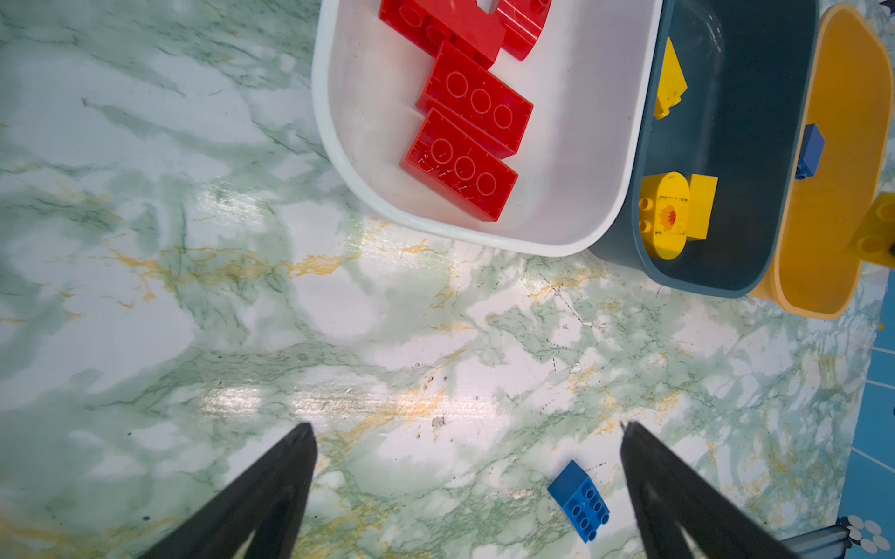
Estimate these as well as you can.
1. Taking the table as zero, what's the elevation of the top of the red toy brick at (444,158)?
approx. 0.025 m
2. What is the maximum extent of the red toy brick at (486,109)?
approx. 0.064 m
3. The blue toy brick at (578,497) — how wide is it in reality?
approx. 0.031 m
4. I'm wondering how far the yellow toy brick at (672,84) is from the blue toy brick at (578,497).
approx. 0.306 m
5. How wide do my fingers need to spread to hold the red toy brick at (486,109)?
approx. 0.036 m
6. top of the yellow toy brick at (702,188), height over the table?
approx. 0.037 m
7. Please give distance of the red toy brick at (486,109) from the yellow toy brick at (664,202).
approx. 0.153 m
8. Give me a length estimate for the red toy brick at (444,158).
approx. 0.063 m
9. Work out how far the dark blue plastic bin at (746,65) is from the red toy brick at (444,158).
approx. 0.295 m
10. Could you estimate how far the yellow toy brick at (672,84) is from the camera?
approx. 0.230 m
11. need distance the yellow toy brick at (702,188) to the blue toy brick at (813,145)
approx. 0.179 m
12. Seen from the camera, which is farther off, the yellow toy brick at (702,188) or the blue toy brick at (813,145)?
the blue toy brick
